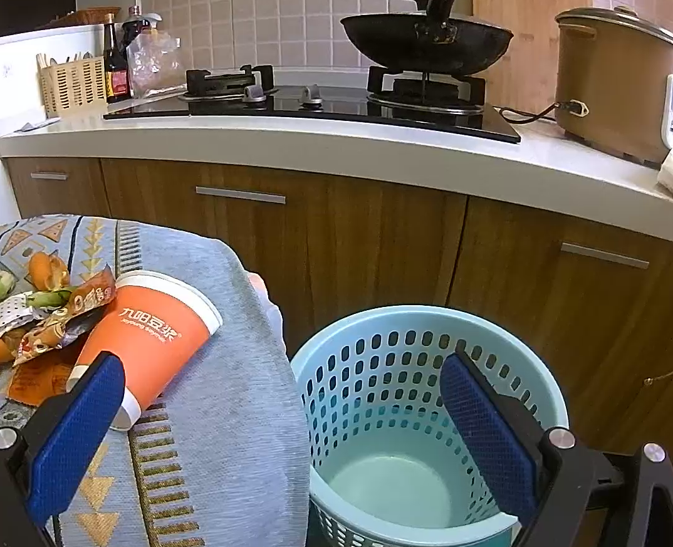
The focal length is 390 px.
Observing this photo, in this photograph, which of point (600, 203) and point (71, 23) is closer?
point (600, 203)

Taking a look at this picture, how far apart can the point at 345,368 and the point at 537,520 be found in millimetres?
379

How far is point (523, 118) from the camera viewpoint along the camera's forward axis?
2.145 ft

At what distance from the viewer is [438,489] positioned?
480 millimetres

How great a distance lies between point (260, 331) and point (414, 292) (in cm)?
27.1

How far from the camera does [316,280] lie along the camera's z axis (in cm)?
55.9

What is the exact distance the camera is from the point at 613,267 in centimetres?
40.8

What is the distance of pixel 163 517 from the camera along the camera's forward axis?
0.172 meters

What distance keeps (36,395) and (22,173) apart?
729 millimetres

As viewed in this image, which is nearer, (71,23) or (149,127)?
(149,127)

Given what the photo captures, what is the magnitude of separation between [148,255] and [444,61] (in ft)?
1.649

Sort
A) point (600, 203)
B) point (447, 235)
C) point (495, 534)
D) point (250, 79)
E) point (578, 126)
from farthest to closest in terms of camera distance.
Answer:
point (250, 79) > point (578, 126) > point (447, 235) > point (600, 203) > point (495, 534)

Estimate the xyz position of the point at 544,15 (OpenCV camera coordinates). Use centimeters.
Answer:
(51.0, -57.9, 65.1)

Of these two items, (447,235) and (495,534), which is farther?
(447,235)

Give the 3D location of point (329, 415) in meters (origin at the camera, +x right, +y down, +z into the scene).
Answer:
(-0.005, 0.168, 0.436)

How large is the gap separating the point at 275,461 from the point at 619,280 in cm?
46.7

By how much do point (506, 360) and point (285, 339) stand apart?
372 millimetres

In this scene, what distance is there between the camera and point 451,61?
515 mm

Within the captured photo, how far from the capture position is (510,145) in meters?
0.429

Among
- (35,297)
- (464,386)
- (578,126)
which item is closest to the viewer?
(464,386)

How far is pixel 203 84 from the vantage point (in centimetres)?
67.6

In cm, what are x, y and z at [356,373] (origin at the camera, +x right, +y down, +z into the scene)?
(2.5, 11.6, 43.9)

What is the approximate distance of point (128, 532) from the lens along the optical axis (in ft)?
0.516
